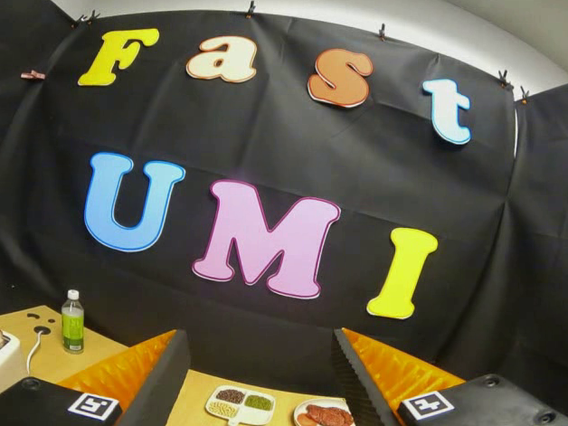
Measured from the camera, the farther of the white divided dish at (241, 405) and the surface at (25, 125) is the surface at (25, 125).
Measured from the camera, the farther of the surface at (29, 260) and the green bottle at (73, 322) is the surface at (29, 260).
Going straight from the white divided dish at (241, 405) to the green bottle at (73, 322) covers 477 mm.
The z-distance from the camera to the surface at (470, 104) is 795 mm.
